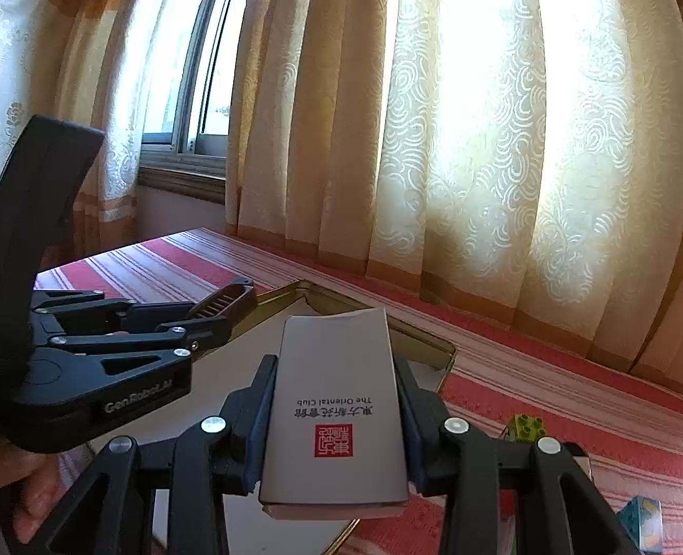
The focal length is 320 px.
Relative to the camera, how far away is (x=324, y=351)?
10.9cm

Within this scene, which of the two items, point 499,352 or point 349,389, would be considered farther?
point 499,352

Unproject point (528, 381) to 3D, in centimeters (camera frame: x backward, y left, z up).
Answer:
(-33.3, -23.2, -12.7)

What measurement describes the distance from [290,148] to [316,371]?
48.0 centimetres

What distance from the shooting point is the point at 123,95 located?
24.58 inches

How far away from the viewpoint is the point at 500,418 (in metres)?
0.27

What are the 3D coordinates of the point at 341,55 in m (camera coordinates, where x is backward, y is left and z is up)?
(-0.412, -0.003, 0.345)

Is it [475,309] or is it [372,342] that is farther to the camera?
[475,309]

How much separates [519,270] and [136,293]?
53.3cm

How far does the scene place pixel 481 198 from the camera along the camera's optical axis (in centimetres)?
41.7

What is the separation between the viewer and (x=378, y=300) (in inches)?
18.93

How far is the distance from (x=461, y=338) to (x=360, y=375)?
0.35 metres

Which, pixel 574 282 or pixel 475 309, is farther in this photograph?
pixel 475 309

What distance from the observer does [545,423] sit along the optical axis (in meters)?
0.27

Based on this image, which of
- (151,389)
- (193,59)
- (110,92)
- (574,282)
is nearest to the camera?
(151,389)

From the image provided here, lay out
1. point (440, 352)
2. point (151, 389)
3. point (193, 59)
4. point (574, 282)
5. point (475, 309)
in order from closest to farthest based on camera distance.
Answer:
1. point (151, 389)
2. point (440, 352)
3. point (574, 282)
4. point (475, 309)
5. point (193, 59)

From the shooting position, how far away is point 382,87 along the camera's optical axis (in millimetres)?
419

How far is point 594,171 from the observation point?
319 millimetres

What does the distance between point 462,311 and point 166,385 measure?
0.46 meters

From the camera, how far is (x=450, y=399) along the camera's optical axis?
0.957 ft

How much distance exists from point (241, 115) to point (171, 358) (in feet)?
1.89

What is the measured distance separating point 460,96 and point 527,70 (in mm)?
118

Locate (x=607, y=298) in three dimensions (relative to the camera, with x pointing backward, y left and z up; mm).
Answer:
(-360, -401, -30)
